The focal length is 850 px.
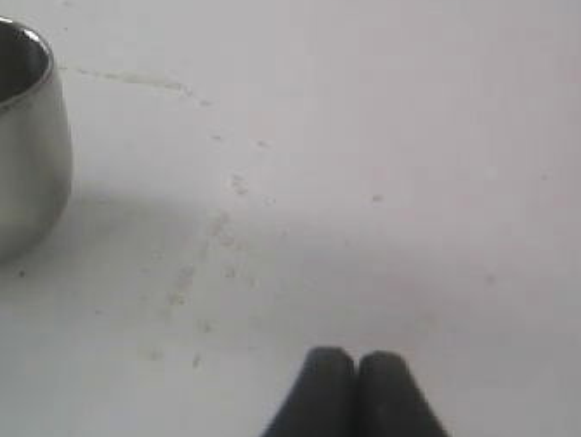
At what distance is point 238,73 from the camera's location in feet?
1.585

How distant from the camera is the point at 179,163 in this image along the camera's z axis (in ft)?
1.364

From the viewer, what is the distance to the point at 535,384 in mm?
339

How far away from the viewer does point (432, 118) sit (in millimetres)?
474

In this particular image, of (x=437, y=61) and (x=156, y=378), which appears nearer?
(x=156, y=378)

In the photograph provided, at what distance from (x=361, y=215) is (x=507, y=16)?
25.4cm

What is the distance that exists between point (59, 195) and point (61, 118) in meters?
0.031

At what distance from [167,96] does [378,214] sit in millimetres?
134

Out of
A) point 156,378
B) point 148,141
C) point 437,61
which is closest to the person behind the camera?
point 156,378

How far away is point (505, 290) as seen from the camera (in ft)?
1.239

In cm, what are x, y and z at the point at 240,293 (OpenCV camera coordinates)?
(-2.1, 3.1, 35.8)

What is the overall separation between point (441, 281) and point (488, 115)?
5.75 inches

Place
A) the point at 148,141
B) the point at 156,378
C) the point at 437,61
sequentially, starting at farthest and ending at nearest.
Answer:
the point at 437,61, the point at 148,141, the point at 156,378

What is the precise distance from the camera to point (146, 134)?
0.430m

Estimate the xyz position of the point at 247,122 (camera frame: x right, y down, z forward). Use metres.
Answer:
(-0.023, -0.050, 0.448)

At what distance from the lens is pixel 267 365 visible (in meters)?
0.332

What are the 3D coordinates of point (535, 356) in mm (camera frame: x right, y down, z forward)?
(101, 57, 350)

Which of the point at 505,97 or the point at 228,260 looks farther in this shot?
the point at 505,97

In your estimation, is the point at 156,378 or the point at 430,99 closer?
the point at 156,378

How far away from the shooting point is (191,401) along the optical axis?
316 millimetres

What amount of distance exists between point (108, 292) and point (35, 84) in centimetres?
8.6

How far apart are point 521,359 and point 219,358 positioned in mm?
123

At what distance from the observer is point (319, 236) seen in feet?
1.281
